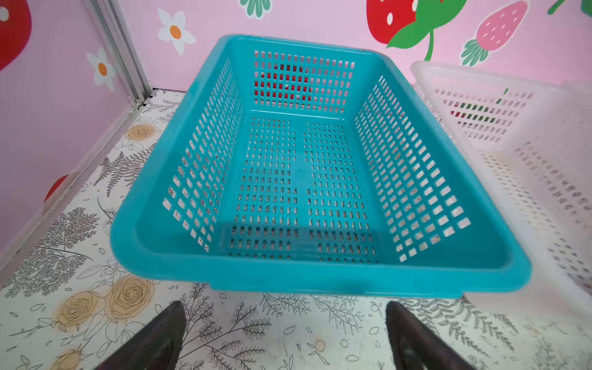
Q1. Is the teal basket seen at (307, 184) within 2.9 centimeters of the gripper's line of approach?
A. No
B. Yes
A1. A. No

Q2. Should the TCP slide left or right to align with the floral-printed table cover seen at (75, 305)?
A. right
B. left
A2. B. left

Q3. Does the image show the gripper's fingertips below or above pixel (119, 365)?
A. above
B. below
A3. A. above

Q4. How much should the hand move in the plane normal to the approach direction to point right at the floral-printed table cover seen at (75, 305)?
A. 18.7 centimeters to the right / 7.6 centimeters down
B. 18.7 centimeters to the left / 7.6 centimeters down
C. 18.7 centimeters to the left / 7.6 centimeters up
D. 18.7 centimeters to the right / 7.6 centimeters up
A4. B. 18.7 centimeters to the left / 7.6 centimeters down

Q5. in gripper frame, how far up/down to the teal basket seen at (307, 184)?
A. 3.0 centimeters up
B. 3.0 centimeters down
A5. B. 3.0 centimeters down

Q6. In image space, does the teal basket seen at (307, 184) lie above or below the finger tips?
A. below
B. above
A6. B. above

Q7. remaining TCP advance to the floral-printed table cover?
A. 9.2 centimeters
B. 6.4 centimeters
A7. B. 6.4 centimeters

